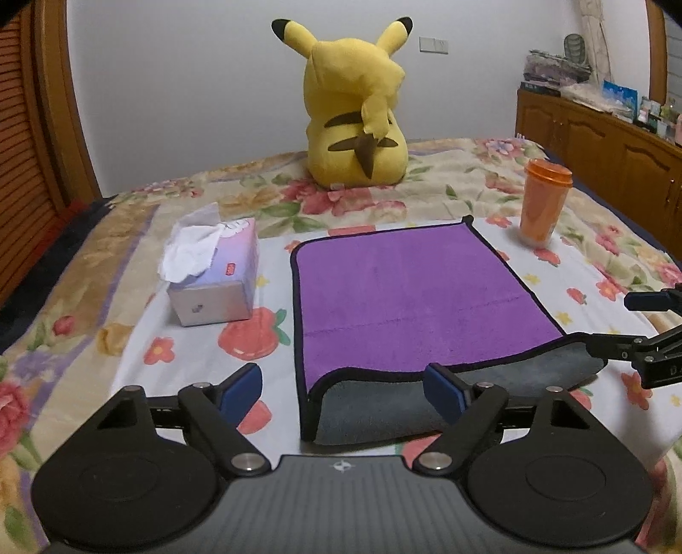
pixel (125, 416) / the grey underside @ (383, 409) distance = 19.0cm
pixel (279, 31) z distance from camera = 58.1cm
the tissue box depth value = 32.6cm
yellow plush toy in view = Y
orange lidded cup pixel = (544, 202)
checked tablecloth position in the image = no checked tablecloth in view
